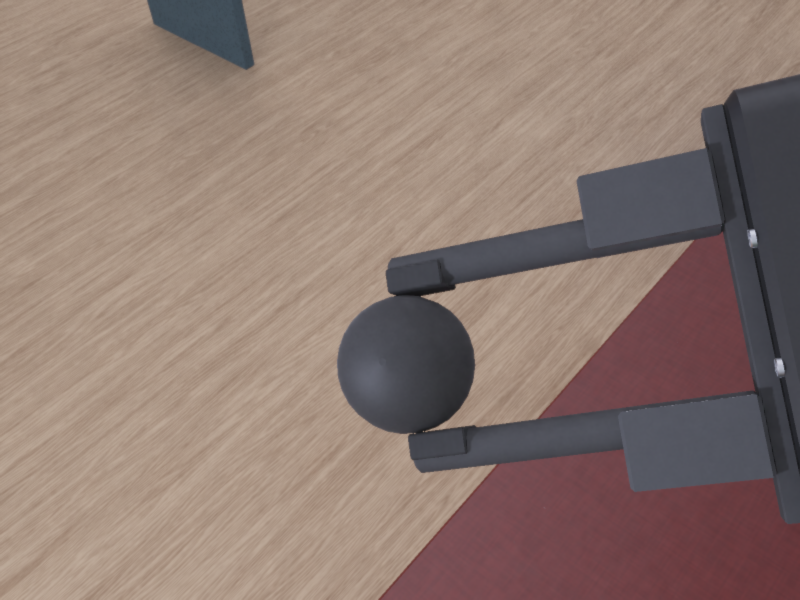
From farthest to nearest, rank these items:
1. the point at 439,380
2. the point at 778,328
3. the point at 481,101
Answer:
1. the point at 481,101
2. the point at 439,380
3. the point at 778,328

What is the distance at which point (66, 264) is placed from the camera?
5.565 ft

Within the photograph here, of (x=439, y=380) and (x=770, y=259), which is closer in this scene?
(x=770, y=259)

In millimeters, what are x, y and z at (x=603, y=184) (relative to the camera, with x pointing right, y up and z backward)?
(57, 33, -227)

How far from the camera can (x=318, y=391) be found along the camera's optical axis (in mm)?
1447

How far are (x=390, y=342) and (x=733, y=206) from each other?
101 millimetres

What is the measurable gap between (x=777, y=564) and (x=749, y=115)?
0.372 m

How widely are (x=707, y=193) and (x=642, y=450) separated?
0.235 ft

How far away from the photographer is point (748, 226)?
21.7cm

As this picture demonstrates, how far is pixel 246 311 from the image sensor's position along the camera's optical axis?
1.586 meters

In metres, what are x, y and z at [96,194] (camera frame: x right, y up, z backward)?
(-0.698, 0.243, -1.849)

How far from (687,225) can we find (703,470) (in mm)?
65

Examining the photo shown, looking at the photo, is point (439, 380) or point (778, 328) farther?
point (439, 380)

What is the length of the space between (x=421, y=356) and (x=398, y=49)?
2.118 meters

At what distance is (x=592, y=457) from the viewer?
0.541 m

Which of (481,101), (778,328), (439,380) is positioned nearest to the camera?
(778,328)

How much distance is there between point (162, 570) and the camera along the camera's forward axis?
4.038 ft

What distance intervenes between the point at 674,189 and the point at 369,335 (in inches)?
3.72

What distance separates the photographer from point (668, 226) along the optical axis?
0.220m

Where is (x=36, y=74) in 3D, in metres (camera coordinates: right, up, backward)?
(-0.999, 0.620, -2.210)

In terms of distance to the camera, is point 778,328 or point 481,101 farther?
point 481,101

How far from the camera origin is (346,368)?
238 mm

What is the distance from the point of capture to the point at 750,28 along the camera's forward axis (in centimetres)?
222.7
